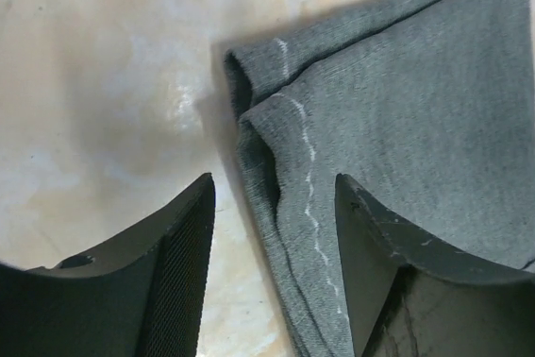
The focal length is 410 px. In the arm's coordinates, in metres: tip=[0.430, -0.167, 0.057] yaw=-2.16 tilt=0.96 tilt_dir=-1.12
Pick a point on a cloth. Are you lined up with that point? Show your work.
Cloth: pixel (384, 96)
Going straight down, the gripper lands at: (227, 170)
Error right in the image ≈ 0.090 m
Error up in the image ≈ 0.033 m
Image right, in the arm's axes = (cos(yaw), sin(yaw)) = (cos(-2.16), sin(-2.16)) = (-0.556, -0.831)
Image up, in the arm's axes = (-sin(yaw), cos(yaw)) = (0.831, -0.556)
Move = error right × image right + error up × image up = 0.090 × (-0.556, -0.831) + 0.033 × (0.831, -0.556) = (-0.023, -0.093) m
Goal = tip + move = (0.430, -0.167) + (-0.023, -0.093) = (0.407, -0.260) m
Length of the move = √((-0.023)² + (-0.093)²) = 0.096 m
Lined up (within 0.02 m)? 0.096 ≥ 0.02, so no
